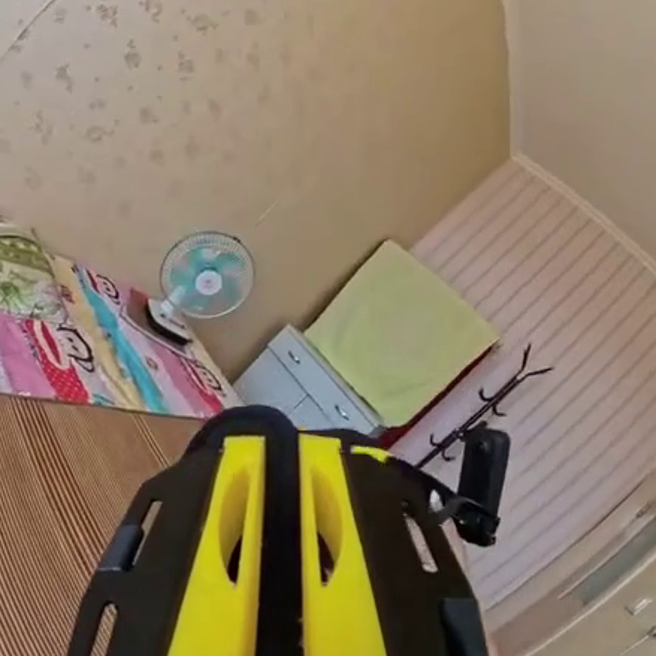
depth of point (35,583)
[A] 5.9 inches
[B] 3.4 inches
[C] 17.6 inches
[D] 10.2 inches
[C] 17.6 inches
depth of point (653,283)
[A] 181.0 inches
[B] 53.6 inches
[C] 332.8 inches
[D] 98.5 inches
[D] 98.5 inches
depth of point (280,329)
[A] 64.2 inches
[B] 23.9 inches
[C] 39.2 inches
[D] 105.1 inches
[D] 105.1 inches
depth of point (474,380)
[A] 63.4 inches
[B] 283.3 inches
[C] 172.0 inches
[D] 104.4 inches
[D] 104.4 inches
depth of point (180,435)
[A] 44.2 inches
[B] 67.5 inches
[A] 44.2 inches
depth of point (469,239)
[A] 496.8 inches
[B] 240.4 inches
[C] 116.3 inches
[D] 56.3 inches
[C] 116.3 inches
